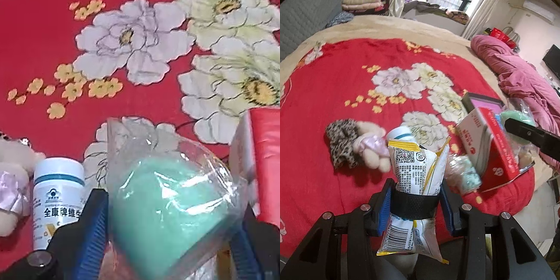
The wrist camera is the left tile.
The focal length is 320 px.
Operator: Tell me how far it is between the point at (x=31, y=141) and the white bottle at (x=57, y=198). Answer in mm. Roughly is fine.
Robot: About 108 mm
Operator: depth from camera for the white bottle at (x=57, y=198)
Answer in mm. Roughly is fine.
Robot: About 264 mm
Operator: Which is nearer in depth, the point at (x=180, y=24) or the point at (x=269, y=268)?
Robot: The point at (x=269, y=268)
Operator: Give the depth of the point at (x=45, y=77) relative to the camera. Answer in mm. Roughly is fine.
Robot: About 397 mm
